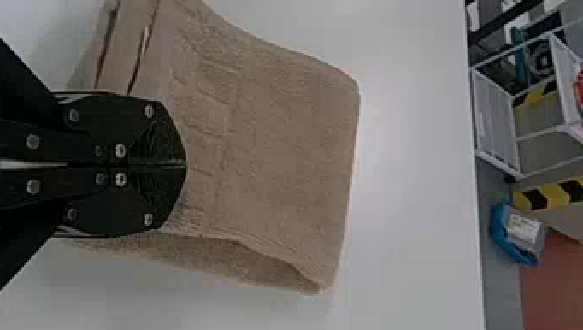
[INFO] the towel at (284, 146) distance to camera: 28 cm
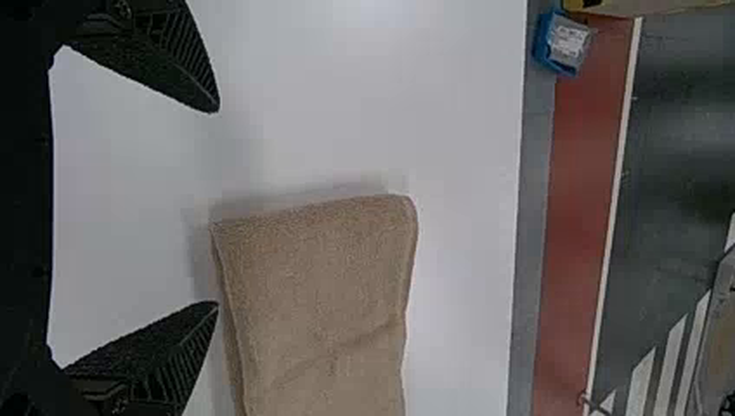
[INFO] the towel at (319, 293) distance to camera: 31 cm
